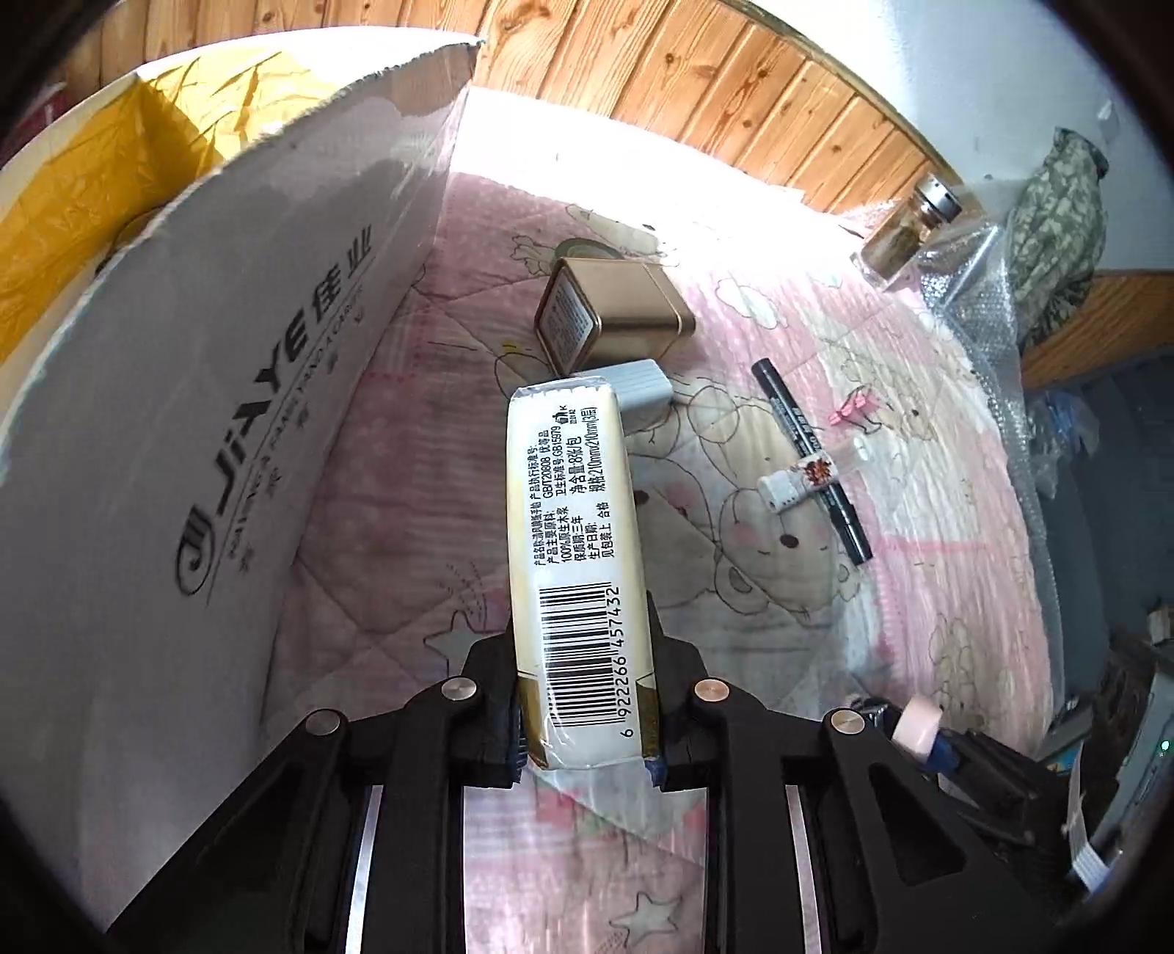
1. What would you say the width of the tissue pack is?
~2.7 cm
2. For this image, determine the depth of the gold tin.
~17.2 cm
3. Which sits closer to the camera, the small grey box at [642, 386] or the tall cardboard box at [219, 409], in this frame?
the tall cardboard box
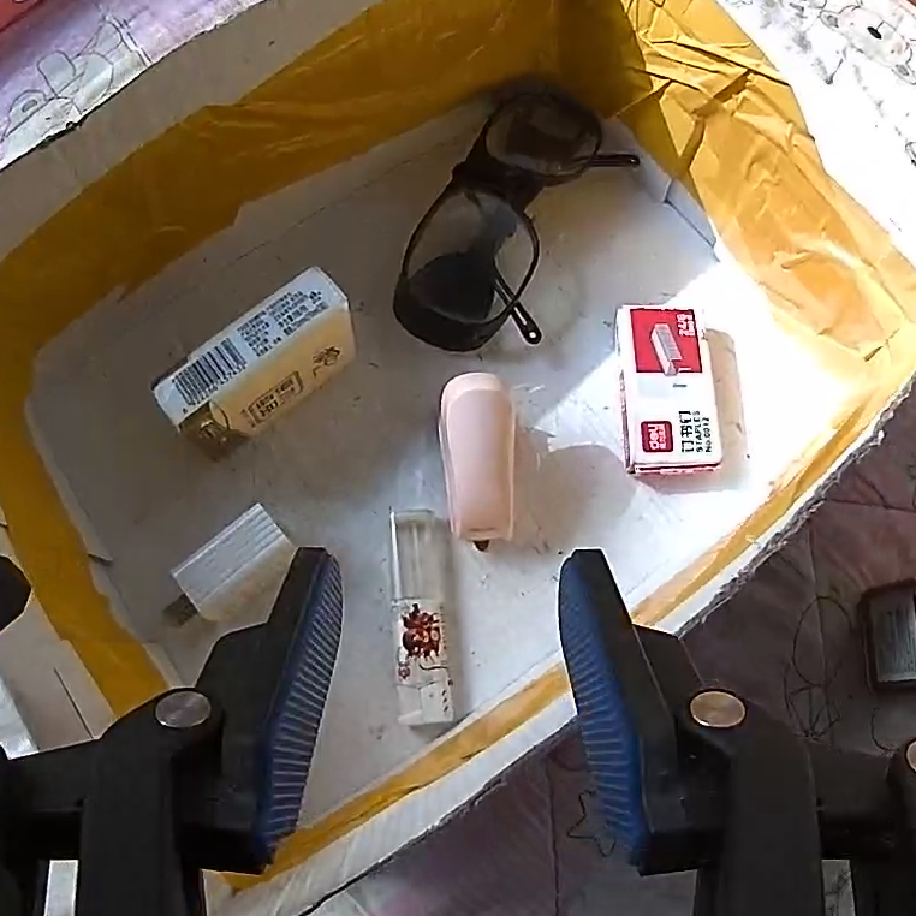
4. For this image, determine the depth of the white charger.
~24.5 cm
